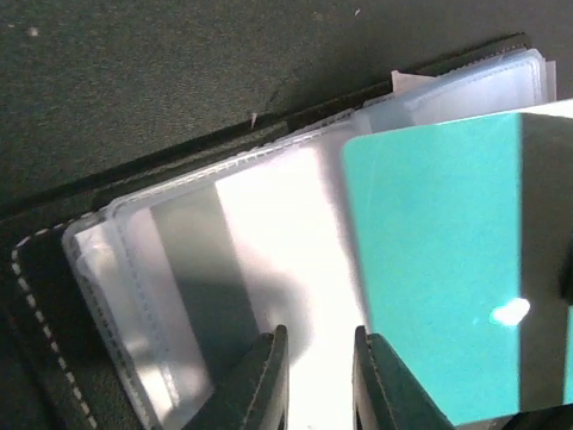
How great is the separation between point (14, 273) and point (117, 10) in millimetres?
46

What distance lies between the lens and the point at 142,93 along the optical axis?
0.273 feet

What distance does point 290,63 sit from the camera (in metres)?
0.099

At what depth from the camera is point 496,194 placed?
0.093 m

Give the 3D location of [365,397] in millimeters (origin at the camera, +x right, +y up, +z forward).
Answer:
(13, -29, 75)

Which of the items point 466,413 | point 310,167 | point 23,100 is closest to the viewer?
point 23,100

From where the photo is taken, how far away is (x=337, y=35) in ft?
0.345

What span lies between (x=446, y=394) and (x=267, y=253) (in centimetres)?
6.2

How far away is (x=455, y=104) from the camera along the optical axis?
116 millimetres

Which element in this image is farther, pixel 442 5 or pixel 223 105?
pixel 442 5

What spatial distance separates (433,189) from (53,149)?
2.73 inches

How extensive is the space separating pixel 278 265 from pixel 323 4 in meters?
0.058

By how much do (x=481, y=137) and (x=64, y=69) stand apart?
7.5cm

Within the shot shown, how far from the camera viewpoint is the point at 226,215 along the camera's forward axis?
88mm

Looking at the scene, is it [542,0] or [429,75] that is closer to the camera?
[429,75]

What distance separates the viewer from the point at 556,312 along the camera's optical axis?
0.353 ft

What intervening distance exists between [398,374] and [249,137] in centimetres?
5.2

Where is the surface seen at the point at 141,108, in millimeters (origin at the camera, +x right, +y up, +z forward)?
(-26, 19, 84)

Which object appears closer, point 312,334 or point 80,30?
point 80,30

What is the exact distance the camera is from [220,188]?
0.087 m

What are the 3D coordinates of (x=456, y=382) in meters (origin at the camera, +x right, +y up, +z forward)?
(0.042, -0.042, 0.115)

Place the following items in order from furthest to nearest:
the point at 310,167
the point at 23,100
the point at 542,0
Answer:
the point at 542,0, the point at 310,167, the point at 23,100

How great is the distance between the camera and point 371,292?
105 millimetres
